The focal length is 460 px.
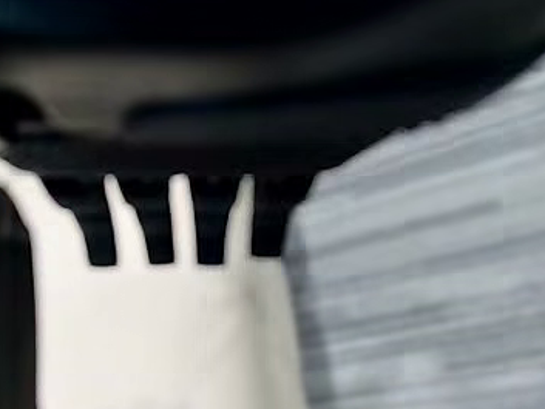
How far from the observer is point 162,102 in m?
0.056

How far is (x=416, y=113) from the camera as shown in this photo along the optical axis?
2.64 inches

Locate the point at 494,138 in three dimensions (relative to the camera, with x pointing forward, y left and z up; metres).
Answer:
(0.851, -0.359, 0.103)

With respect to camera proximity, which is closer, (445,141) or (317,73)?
(317,73)

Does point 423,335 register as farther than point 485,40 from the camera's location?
Yes

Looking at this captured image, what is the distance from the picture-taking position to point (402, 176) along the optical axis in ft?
2.835

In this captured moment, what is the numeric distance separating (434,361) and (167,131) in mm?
685

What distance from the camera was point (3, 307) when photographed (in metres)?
0.064

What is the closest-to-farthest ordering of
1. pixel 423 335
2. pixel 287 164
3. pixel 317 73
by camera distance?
pixel 317 73, pixel 287 164, pixel 423 335

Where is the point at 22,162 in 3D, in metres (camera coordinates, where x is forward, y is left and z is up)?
(0.068, 0.038, 0.007)

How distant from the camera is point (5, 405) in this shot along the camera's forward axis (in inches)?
2.55

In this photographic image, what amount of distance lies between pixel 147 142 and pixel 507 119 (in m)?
0.902

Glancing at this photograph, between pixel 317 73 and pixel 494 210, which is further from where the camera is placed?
pixel 494 210

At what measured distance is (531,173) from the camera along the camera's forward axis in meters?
0.790

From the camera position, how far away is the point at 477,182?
31.90 inches

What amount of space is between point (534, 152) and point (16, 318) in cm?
86.9

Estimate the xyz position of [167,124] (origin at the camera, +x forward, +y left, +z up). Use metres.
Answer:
(0.061, 0.014, 0.010)

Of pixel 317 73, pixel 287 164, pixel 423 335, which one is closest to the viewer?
pixel 317 73

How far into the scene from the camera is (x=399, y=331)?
27.67 inches

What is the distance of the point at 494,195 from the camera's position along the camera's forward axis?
31.05 inches

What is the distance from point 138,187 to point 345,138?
52mm

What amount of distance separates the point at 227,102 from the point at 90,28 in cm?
1.8

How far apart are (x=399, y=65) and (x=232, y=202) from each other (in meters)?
0.063
